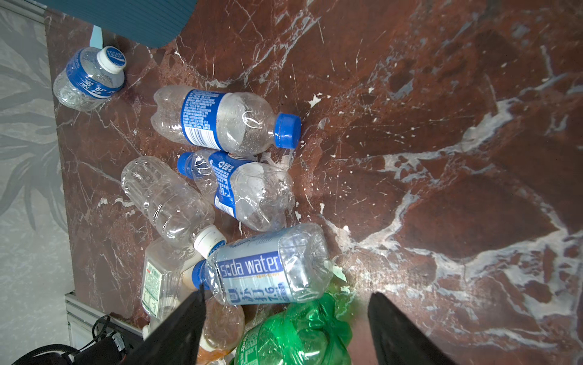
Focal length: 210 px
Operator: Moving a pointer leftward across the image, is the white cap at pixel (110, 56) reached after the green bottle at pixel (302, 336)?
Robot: Yes
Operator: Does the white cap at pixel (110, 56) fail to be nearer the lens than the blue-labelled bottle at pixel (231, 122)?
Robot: Yes
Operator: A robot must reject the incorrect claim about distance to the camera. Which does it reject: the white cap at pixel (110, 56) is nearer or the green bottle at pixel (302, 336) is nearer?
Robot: The white cap is nearer
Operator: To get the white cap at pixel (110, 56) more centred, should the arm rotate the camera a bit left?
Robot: Yes
